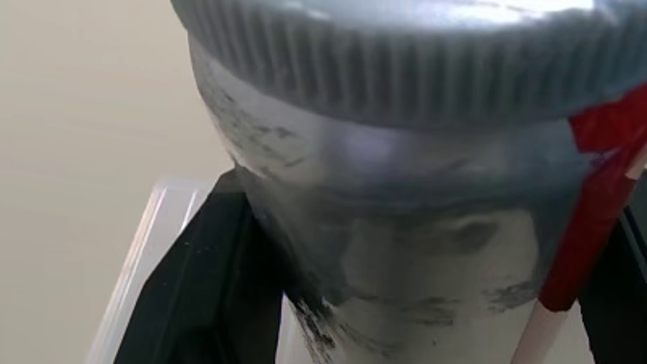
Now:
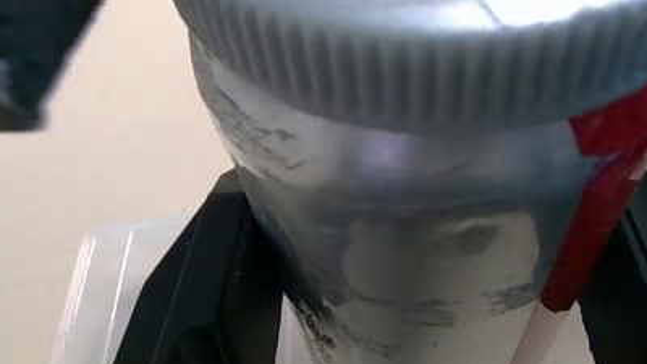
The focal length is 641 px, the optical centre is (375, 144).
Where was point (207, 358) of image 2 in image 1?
on the gripper
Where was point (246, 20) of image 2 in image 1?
on the gripper
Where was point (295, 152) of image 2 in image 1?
moved
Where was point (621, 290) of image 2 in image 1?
on the gripper
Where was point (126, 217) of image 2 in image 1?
[194, 176]
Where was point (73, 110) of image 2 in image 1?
[155, 74]
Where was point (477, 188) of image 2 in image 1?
on the gripper
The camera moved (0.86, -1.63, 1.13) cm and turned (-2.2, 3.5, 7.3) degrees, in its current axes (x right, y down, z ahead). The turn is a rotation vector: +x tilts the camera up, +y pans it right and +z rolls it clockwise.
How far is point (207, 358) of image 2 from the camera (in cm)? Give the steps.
Same point in image 1: it moves with the camera, so can't triangulate
Depth ≈ 9.0 cm
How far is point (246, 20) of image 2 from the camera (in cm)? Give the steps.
Same point in image 1: it moves with the camera, so can't triangulate
Depth ≈ 5.9 cm
